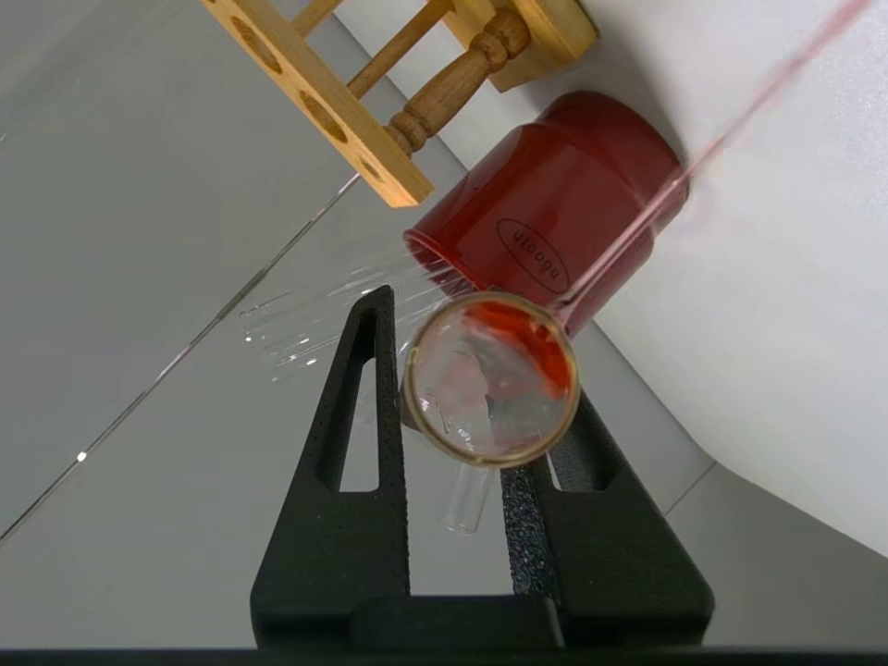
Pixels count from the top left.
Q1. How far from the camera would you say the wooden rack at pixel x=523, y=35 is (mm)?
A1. The depth is 210 millimeters.

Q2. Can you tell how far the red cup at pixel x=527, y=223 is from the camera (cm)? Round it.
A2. 22 centimeters, roughly.

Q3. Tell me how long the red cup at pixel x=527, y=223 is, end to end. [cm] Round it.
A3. close to 9 centimeters

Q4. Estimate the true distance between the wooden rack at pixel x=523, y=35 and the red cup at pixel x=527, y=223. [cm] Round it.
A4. My estimate is 7 centimeters.

